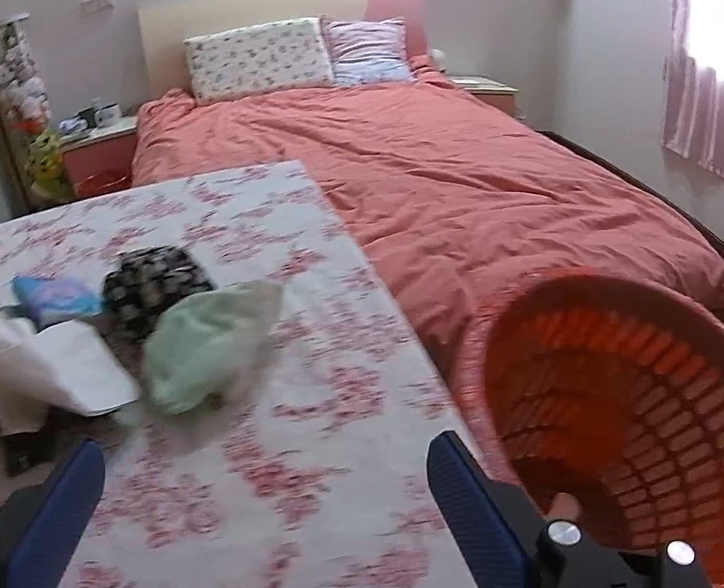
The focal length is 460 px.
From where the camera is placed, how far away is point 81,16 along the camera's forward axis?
5.574ft

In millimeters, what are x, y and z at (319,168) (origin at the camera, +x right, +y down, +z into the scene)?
(-105, -334, 1198)

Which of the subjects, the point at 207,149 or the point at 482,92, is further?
the point at 482,92

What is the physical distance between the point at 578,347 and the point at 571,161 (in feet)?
3.790

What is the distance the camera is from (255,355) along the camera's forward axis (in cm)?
25.9

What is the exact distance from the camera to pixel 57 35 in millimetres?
1695

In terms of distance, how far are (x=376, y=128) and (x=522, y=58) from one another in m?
1.816

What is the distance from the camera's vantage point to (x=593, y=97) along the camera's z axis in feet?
8.374

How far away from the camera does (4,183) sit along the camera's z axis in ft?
6.046

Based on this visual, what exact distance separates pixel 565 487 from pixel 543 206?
0.738m

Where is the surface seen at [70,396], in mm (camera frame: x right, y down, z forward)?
(-129, 46, 173)

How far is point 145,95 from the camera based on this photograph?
6.750ft

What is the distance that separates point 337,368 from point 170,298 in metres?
0.101

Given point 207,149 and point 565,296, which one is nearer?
point 565,296

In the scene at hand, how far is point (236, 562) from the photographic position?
15.9cm

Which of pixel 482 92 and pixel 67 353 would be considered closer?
pixel 67 353

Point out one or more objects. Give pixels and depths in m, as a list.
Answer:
- orange basket (646,403): 0.369 m

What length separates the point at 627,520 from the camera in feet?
1.251
